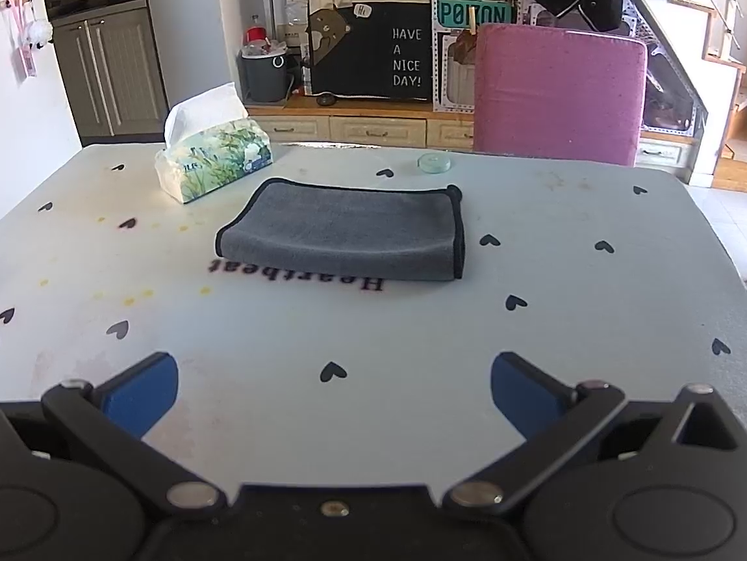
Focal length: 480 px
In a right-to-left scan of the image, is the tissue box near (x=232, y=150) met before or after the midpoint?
after
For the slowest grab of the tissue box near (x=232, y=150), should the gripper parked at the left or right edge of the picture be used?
right
